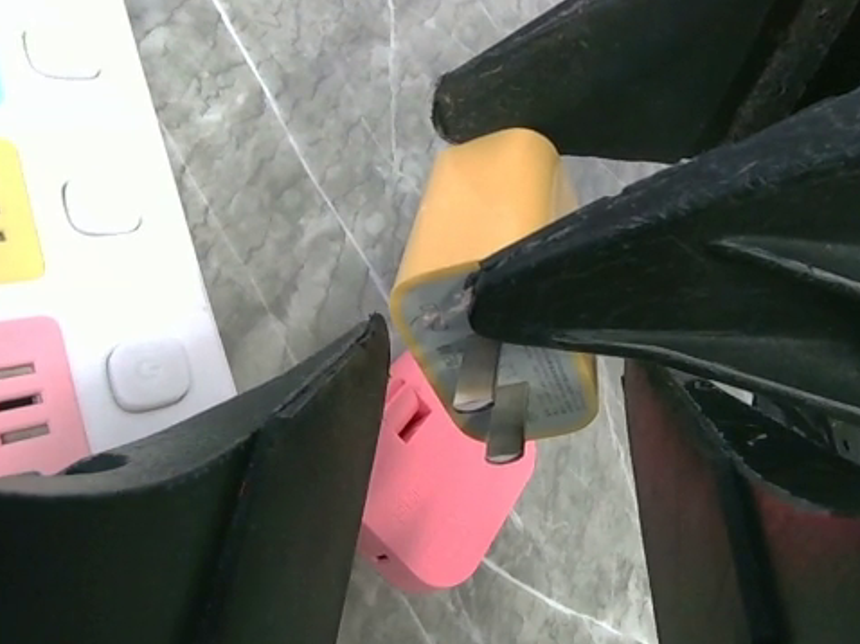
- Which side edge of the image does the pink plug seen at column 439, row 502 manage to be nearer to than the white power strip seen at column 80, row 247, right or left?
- Right.
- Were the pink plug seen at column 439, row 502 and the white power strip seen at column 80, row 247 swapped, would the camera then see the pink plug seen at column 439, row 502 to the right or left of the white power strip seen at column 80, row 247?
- Left.
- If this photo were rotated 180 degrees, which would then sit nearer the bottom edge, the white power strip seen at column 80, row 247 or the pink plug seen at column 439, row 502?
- The white power strip.
